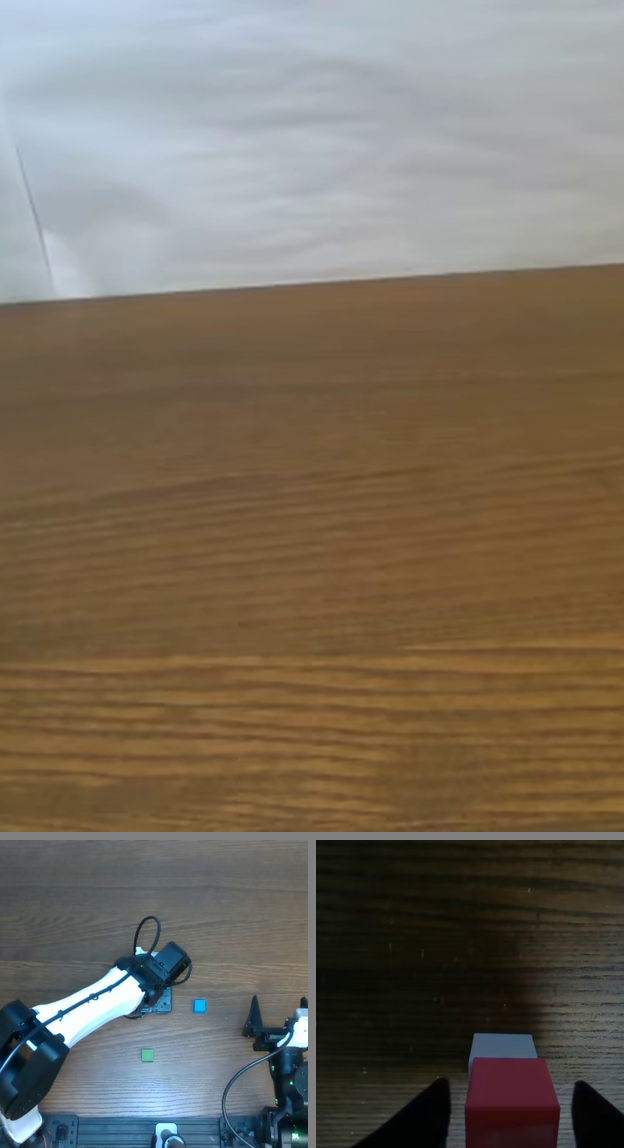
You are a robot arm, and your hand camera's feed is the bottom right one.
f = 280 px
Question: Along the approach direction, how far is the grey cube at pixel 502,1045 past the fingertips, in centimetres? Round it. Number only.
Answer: 2

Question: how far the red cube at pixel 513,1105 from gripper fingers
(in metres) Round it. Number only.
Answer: 0.02

